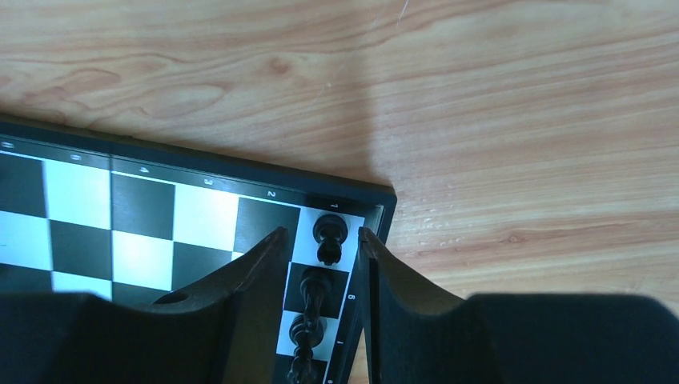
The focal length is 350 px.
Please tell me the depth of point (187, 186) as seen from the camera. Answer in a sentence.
The estimated depth of point (187, 186) from the camera is 171 millimetres.
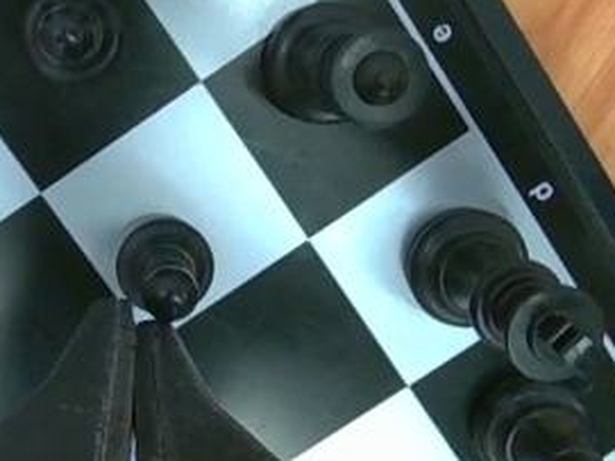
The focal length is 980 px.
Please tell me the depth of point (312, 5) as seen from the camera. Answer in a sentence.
The estimated depth of point (312, 5) from the camera is 154 millimetres.
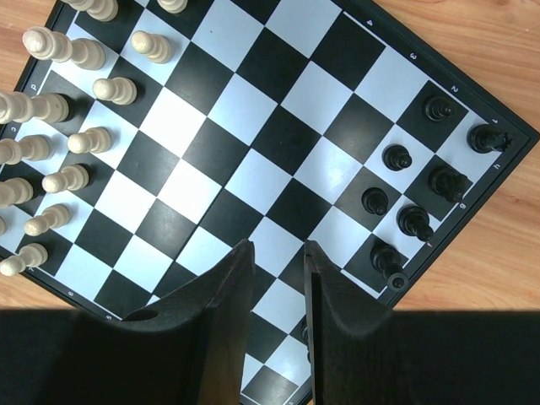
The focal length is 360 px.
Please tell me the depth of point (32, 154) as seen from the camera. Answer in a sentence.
The estimated depth of point (32, 154) from the camera is 231 millimetres.
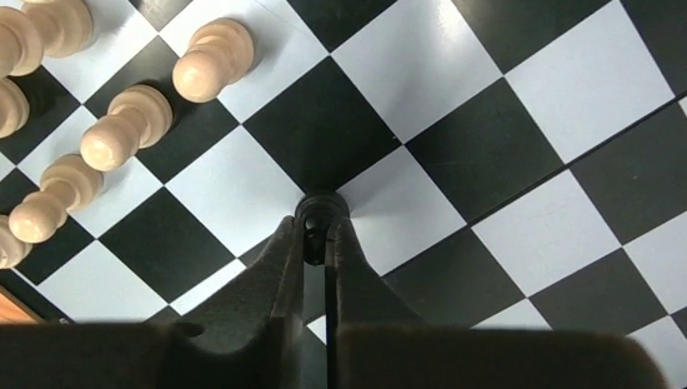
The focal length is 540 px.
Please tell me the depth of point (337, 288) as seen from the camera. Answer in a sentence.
The estimated depth of point (337, 288) from the camera is 94 millimetres.
